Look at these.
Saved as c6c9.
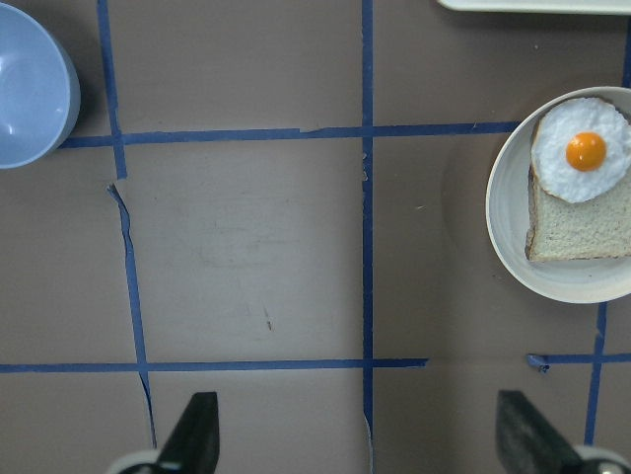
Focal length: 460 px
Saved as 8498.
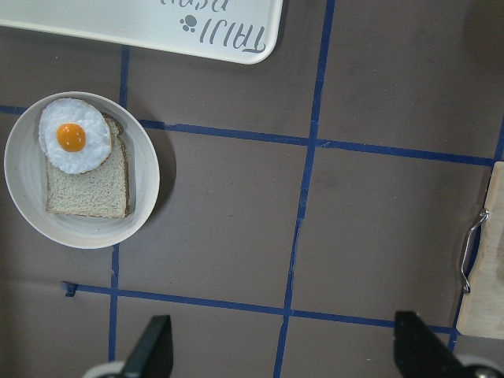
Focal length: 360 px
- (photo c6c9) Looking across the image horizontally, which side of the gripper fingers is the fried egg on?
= right
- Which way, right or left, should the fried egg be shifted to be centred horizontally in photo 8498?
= right
